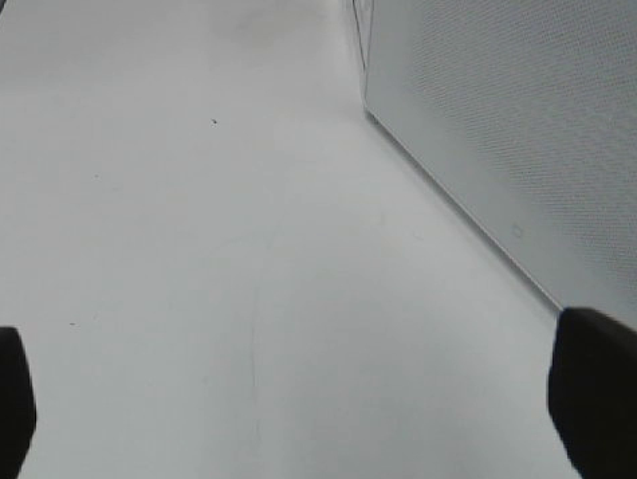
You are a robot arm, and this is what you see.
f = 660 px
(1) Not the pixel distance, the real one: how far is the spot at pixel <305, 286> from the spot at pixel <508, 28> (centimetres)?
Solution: about 19.3 cm
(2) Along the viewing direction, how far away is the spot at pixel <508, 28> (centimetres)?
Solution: about 35.9 cm
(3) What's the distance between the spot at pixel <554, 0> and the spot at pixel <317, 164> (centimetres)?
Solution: about 22.0 cm
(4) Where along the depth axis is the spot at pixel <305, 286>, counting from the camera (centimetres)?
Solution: about 42.8 cm
